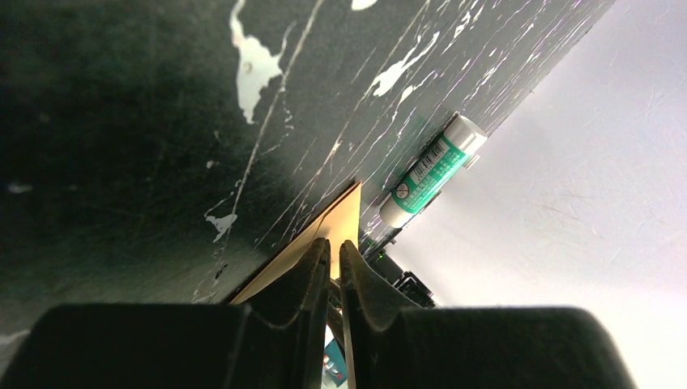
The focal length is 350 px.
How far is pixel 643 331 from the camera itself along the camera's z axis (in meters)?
0.68

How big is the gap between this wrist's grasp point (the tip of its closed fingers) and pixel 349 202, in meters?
0.02

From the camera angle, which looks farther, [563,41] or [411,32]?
[563,41]

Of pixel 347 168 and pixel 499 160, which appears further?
pixel 499 160

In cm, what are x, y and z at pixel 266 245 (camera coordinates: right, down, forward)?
(-2.0, 1.4, 10.0)

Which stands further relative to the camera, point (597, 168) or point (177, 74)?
point (597, 168)

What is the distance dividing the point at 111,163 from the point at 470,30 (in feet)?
0.30

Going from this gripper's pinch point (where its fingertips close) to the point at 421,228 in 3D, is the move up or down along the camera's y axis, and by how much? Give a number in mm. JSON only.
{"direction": "down", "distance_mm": 61}

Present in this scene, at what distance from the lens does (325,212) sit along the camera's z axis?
121 millimetres

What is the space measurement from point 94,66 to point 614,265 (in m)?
0.86

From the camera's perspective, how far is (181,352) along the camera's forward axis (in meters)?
0.03

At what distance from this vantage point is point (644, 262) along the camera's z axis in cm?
64.0

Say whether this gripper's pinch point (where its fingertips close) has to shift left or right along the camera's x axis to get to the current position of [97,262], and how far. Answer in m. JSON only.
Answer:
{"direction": "left", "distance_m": 0.030}

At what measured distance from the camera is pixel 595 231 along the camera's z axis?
672 mm

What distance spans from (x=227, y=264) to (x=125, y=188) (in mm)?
49

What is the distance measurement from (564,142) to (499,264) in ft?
1.03

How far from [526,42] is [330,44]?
16.7 cm

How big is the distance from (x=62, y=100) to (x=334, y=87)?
40 mm

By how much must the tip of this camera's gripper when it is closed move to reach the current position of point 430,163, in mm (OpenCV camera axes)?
(54, -37, 43)

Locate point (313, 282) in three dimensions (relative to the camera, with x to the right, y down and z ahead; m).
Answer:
(-0.006, 0.023, 0.095)

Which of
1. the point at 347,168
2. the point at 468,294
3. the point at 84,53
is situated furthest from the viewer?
the point at 468,294

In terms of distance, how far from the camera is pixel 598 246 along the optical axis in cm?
67.9

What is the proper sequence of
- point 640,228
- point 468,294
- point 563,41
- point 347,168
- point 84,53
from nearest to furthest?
point 84,53 → point 347,168 → point 563,41 → point 640,228 → point 468,294

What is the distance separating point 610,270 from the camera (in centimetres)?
67.9

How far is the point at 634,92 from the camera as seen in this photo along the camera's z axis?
0.57 metres

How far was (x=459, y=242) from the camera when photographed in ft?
2.83

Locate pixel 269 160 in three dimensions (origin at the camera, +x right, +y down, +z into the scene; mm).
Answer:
(-12, -7, 62)
